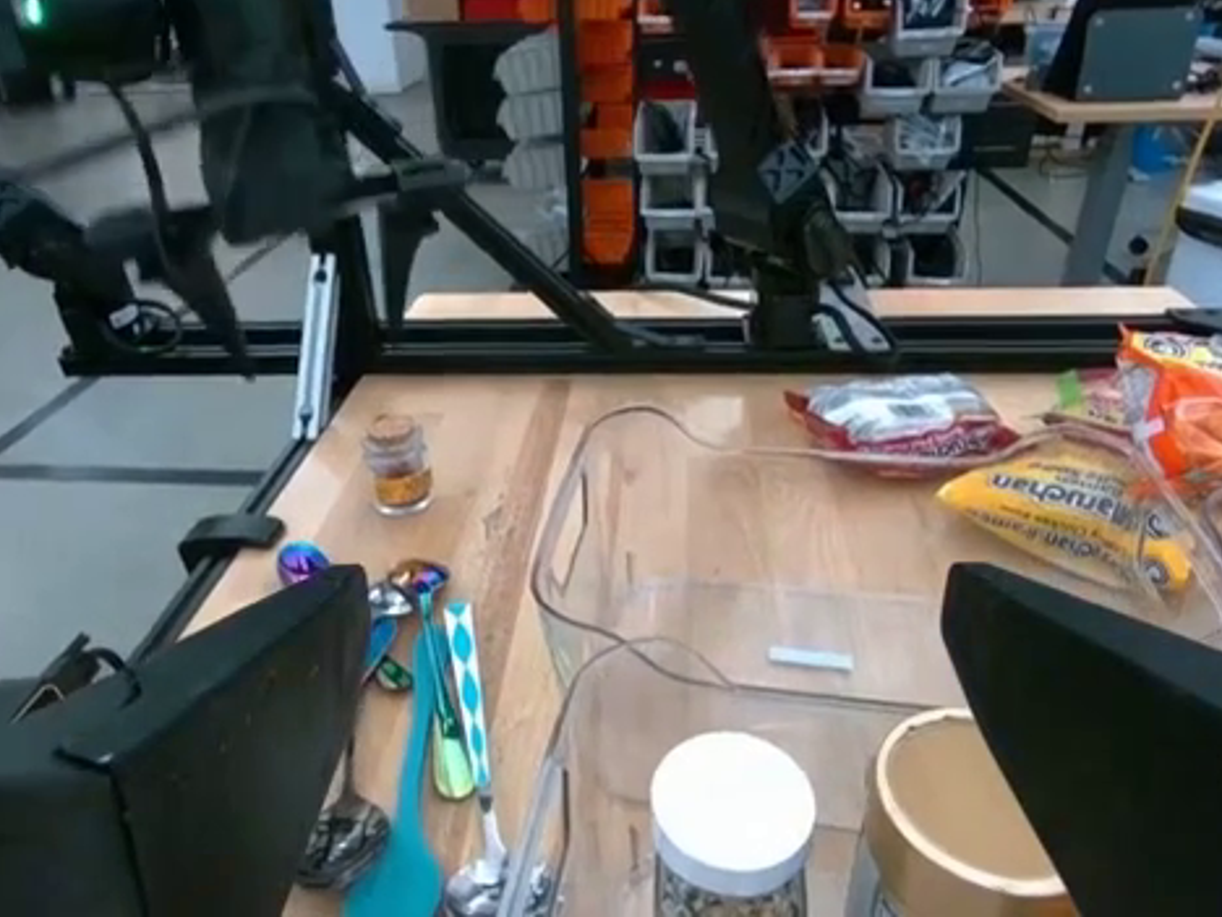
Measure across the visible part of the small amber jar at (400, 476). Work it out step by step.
Real size: about 6.2 cm
Edge pixels: (388, 417), (408, 512)
Size in pixels = sqrt((408 - 388)^2 + (512 - 417)^2) = 97 px
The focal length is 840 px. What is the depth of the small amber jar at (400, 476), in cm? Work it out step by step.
Depth = focal length * real size / size in pixels = 840 * 6.2 / 97 = 53.7 cm
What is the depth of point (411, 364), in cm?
71.6
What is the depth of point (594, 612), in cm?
45.7
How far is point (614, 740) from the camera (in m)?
0.38
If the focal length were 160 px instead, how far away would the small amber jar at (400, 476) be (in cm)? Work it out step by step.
Depth = focal length * real size / size in pixels = 160 * 6.2 / 97 = 10.2 cm
